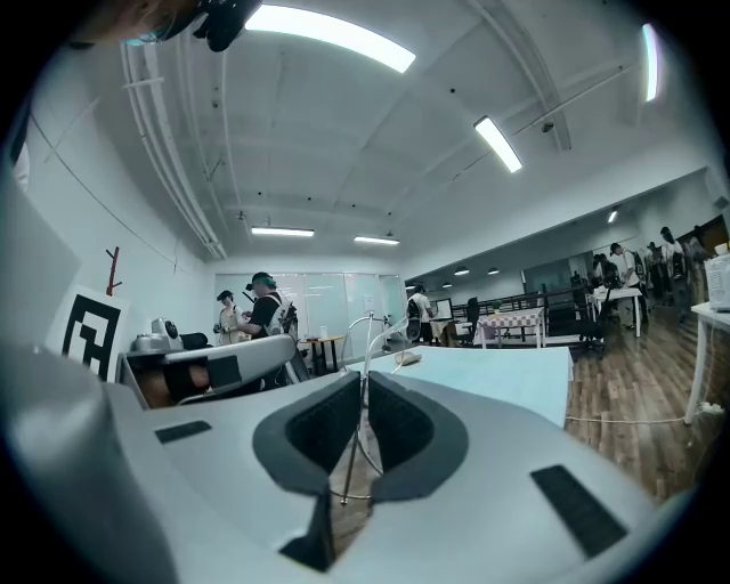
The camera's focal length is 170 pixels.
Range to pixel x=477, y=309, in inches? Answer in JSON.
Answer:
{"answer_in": 118.6}
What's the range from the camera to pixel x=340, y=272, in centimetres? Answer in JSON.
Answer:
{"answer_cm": 467.3}
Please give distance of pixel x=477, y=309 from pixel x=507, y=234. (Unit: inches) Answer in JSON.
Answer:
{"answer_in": 66.3}
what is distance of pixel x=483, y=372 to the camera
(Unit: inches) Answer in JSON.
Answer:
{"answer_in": 27.6}
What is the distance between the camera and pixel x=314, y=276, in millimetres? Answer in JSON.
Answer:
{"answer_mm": 4317}
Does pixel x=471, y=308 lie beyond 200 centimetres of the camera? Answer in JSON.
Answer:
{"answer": true}
